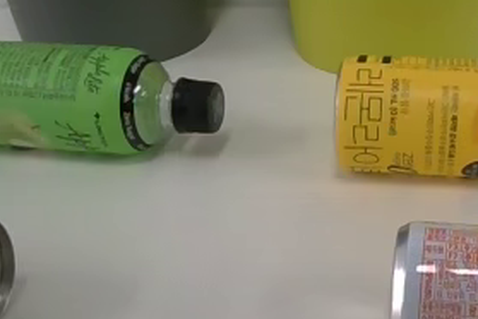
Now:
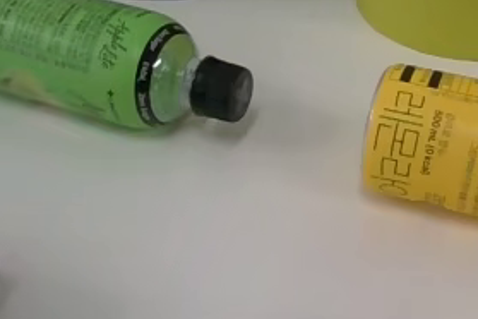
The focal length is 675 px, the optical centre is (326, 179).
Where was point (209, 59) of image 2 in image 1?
[182, 80]
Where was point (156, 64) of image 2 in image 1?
[136, 89]
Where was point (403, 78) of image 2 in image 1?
[359, 60]
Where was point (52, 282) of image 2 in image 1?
[63, 275]
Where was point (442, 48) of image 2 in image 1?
hidden
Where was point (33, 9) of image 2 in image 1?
[17, 56]
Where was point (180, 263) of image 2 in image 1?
[183, 245]
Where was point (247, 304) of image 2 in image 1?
[253, 265]
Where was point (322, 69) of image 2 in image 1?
[280, 99]
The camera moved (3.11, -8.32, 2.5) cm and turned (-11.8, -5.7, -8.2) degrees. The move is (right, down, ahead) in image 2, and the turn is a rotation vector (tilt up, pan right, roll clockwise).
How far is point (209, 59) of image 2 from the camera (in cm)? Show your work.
Same point in image 1: (182, 80)
Lens distortion: small
Without the rotation = (182, 80) rotated by (11.8, 5.7, 8.2) degrees = (271, -81)
Parallax in y = -81 - 59 = -140 px
Pixels from centre = -81 - 179 = -260 px
Depth = (focal length · move down - pixels from centre · move ahead) / parallax = (675 · (-8.32) - (-260) · 2.5) / (-140) = (-5616 - (-650)) / (-140) = -4966 / (-140) = 35.5 cm
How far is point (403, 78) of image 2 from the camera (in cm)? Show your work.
Same point in image 1: (359, 60)
Lens distortion: small
Without the rotation = (359, 60) rotated by (11.8, 5.7, 8.2) degrees = (459, -81)
Parallax in y = -81 - 78 = -159 px
Pixels from centre = -81 - 179 = -260 px
Depth = (focal length · move down - pixels from centre · move ahead) / parallax = (675 · (-8.32) - (-260) · 2.5) / (-159) = (-5616 - (-650)) / (-159) = -4966 / (-159) = 31.2 cm
